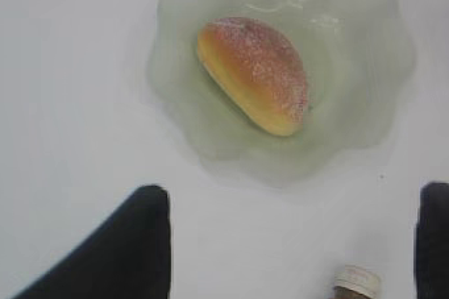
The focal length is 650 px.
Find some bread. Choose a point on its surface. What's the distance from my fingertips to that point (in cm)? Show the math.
Where the fingertips would meet: pixel (294, 231), depth ≈ 12.0 cm
Bread: pixel (253, 62), depth ≈ 50.9 cm
Ahead = object depth − fingertip depth = 50.9 − 12.0 = 38.9 cm
Right of the fingertips ≈ -2.5 cm
Down from the fingertips ≈ -3.0 cm
Distance = √(ahead² + right² + down²) = √(38.9² + (-2.5)² + (-3.0)²) = 39.1 cm
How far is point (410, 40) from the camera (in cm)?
53.9
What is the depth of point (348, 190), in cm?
54.1
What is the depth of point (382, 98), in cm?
53.1
